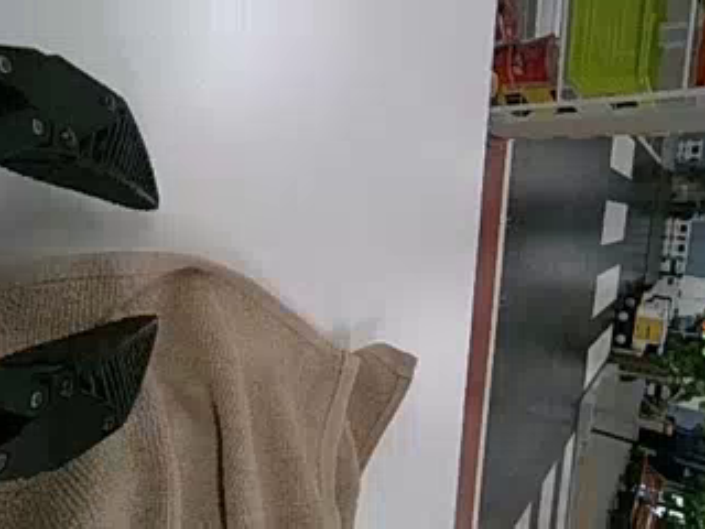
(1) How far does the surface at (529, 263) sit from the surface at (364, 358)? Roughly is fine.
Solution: My estimate is 350 centimetres.
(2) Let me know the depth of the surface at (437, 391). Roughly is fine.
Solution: Approximately 50 centimetres.
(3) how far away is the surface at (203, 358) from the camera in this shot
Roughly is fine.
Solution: 24 centimetres or so.
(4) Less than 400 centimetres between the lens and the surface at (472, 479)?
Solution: yes
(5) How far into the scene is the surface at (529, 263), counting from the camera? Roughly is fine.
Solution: Roughly 359 centimetres from the viewpoint.
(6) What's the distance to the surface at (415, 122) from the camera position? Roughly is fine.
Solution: Looks like 40 centimetres.
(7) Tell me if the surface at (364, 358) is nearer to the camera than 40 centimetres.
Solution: yes
